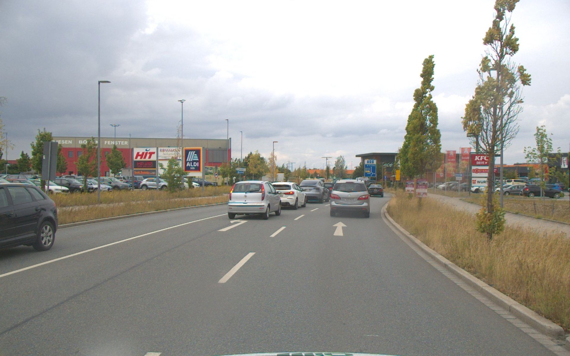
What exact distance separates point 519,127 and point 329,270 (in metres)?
5.74

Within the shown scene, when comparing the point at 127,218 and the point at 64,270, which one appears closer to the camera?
the point at 64,270

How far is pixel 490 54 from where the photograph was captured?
10.6 metres

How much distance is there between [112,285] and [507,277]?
5687 millimetres

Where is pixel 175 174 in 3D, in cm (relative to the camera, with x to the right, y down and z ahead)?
(-966, -7, 4036)

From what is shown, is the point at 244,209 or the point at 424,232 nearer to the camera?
the point at 424,232

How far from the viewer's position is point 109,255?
955 cm

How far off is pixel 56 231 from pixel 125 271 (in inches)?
150

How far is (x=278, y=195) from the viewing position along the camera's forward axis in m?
20.8

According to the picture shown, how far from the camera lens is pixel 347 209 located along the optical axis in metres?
20.3

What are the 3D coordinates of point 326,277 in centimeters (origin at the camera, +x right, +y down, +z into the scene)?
(58, 156, 764)

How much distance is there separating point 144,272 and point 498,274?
5.51 meters

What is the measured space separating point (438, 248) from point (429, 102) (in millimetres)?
13609

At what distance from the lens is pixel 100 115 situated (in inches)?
1155

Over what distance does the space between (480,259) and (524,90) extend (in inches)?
182

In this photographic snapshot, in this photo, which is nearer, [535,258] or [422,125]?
[535,258]

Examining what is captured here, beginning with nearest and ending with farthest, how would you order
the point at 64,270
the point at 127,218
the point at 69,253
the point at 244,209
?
the point at 64,270 → the point at 69,253 → the point at 244,209 → the point at 127,218

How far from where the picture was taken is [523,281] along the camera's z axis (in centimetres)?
660

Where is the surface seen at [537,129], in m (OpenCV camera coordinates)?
(16.71, -2.95, 32.28)

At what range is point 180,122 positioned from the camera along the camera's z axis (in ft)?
144

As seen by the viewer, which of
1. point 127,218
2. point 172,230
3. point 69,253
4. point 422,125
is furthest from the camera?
point 422,125

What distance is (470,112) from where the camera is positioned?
10.9 m

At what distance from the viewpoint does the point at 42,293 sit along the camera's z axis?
21.1ft
